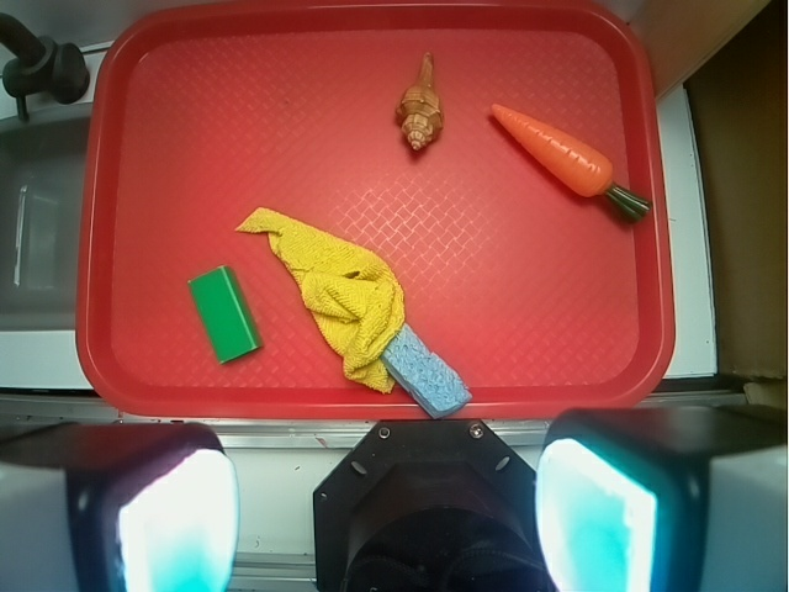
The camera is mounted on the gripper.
[request] Please say whether the blue sponge is narrow enough for gripper fingers that open to 1.5 cm. (yes/no)
[reply] No.
[request] Answer right or left: where is the yellow cloth located at (x=344, y=290) relative to the carrot in the photo?
[reply] left
[request] So if the carrot located at (x=557, y=154) were to go to where the shell located at (x=419, y=115) is, what's that move in the camera's left/right, up/down and forward/back? In centimeters, please. Count right and up and forward as positive.
[reply] (-9.3, 2.6, 0.2)
[request] Is the green block located at (x=223, y=316) too wide for a 1.9 cm grip? (yes/no)
[reply] Yes.
